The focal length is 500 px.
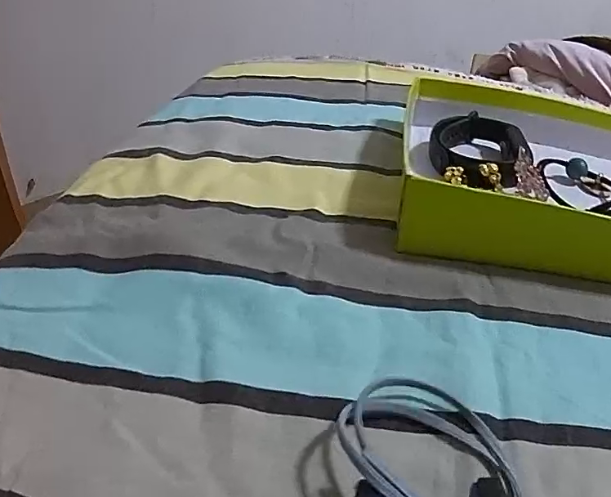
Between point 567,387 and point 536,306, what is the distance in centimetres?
3.9

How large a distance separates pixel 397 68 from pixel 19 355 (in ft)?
1.194

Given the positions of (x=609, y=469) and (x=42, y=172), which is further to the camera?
(x=42, y=172)

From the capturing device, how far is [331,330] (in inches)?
6.57

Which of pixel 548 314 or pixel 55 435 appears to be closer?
pixel 55 435

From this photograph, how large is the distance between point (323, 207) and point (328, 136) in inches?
3.35

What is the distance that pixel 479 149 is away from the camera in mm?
288

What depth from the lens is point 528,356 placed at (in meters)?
0.155

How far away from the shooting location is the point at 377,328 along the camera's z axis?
6.58 inches

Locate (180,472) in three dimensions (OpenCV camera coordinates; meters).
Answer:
(-0.037, 0.059, 0.127)

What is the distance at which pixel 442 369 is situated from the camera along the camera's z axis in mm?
152

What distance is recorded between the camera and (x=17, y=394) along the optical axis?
150 millimetres

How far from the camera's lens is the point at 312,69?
0.417m

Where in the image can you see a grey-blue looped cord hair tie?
[408, 432]

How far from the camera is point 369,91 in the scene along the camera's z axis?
1.214 feet

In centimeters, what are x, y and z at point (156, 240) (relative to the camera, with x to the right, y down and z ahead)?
(-6.5, -0.6, 21.2)

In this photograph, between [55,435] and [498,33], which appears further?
[498,33]

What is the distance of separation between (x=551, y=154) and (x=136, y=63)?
1071mm
